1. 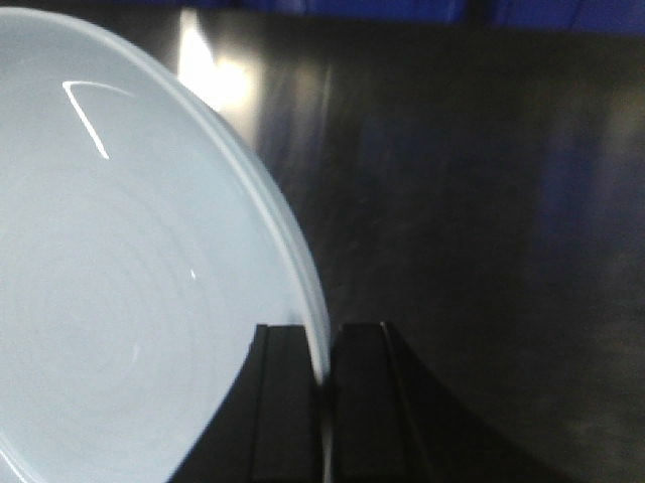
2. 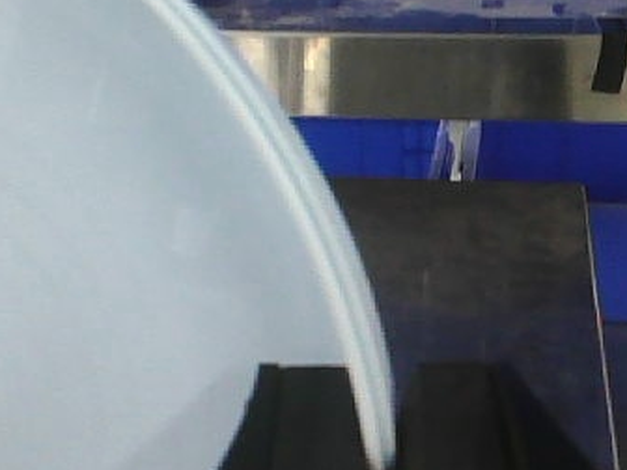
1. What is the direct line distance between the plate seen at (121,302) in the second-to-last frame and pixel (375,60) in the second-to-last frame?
266 mm.
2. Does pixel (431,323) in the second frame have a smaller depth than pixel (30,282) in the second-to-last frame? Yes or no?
No.
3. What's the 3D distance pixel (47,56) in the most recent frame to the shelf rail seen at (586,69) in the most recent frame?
476 mm.
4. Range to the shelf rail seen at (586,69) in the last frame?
561 mm.
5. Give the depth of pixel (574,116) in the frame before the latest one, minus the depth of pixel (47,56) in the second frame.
176 mm.
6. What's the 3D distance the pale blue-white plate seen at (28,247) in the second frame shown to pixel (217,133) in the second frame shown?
48 mm.
